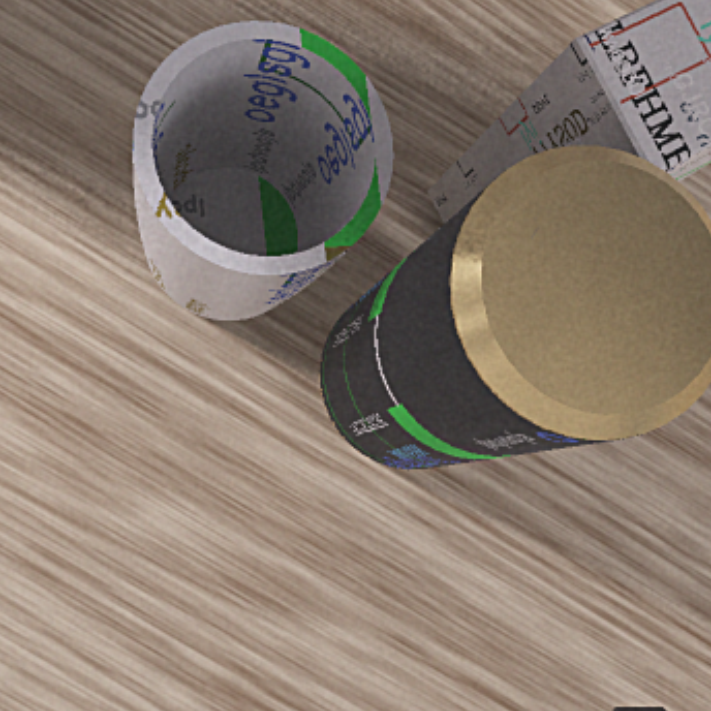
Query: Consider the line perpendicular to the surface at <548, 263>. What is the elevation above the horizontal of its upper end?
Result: 90 degrees
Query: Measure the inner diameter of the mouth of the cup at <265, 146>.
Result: 4.8 cm
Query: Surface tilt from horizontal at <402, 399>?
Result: 90 degrees
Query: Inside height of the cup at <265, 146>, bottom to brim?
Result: 7.9 cm
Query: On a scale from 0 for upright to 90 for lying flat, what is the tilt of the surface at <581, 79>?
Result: 0 degrees
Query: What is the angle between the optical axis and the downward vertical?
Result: 15 degrees
